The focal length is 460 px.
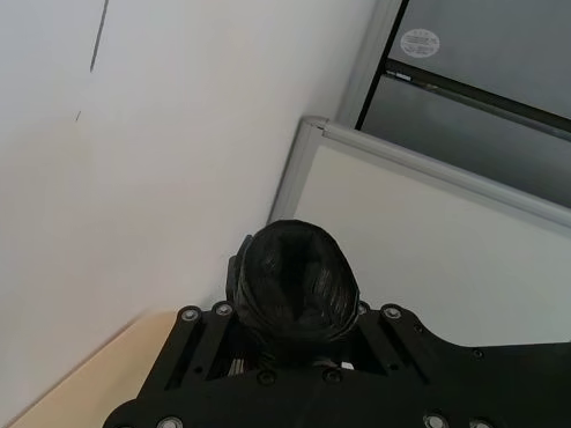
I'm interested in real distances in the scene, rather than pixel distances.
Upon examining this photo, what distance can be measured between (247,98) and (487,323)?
22.73 inches

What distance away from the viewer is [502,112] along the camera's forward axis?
1043 millimetres

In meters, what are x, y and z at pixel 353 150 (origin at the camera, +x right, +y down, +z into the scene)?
(0.108, -0.100, 0.737)

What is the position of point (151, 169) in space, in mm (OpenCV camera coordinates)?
(-97, -32, 330)

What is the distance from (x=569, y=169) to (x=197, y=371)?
3.780ft

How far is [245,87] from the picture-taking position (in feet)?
1.43

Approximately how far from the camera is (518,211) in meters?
0.71

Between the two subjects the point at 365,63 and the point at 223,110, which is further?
the point at 365,63

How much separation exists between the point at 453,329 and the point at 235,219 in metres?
0.45

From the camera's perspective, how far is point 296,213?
778 mm

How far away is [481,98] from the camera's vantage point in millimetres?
1044

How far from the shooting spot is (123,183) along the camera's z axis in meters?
0.30

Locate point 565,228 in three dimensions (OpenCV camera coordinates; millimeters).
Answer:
(431, 22, 705)

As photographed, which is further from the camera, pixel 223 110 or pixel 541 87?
pixel 541 87

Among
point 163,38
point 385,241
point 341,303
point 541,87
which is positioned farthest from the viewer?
point 541,87

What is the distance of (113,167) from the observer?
0.28 meters

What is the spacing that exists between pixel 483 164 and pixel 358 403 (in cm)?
108.1

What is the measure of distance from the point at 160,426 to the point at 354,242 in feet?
2.23

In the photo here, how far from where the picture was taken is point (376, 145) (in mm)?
719

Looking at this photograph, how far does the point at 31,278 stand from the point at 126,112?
11.0 centimetres

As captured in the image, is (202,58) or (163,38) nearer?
(163,38)

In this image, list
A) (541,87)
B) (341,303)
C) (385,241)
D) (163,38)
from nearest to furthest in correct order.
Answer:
(341,303) → (163,38) → (385,241) → (541,87)

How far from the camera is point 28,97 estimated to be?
0.20m
